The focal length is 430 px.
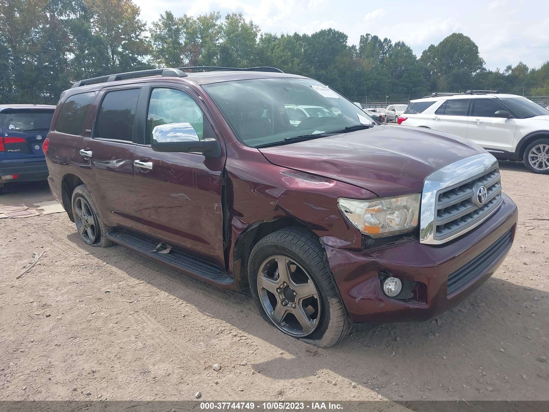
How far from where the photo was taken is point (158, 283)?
4191mm

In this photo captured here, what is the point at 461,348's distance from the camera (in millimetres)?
2871

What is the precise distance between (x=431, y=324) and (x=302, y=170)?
1534mm

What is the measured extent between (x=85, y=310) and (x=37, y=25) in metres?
45.4

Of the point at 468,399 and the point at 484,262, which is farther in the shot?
the point at 484,262

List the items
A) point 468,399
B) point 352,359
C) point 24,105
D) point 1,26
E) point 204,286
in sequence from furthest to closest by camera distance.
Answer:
point 1,26 → point 24,105 → point 204,286 → point 352,359 → point 468,399

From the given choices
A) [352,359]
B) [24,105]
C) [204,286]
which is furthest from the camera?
[24,105]

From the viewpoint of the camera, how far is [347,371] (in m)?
2.71

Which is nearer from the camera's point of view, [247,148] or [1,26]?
[247,148]

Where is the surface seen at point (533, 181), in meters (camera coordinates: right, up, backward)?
(4.96, 0.47, -8.17)

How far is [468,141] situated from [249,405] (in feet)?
8.83

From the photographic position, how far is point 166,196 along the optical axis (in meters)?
3.73

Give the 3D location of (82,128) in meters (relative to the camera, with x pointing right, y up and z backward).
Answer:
(-2.22, 0.89, -4.91)

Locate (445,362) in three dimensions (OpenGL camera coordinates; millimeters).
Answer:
(1101, -1004, -2744)

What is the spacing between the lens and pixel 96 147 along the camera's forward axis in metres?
4.58

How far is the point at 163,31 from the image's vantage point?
189 ft

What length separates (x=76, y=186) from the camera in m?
5.32

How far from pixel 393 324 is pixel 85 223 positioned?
13.0ft

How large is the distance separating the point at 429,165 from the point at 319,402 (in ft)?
5.21

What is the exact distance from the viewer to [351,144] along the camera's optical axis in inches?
122

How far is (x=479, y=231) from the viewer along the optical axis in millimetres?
2832

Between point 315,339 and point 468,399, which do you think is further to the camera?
point 315,339

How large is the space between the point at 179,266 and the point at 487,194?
2.51m
